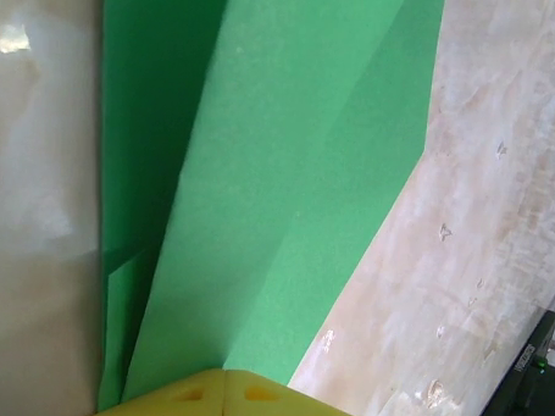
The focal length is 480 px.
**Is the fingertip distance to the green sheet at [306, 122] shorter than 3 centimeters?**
no

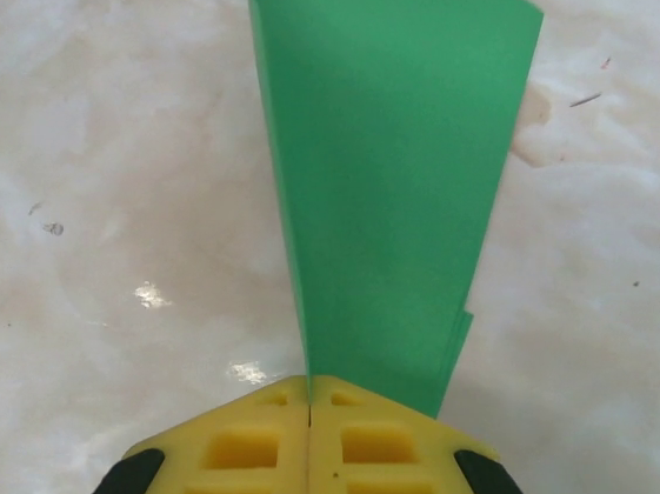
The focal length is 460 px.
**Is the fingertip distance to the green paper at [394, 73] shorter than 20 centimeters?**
yes

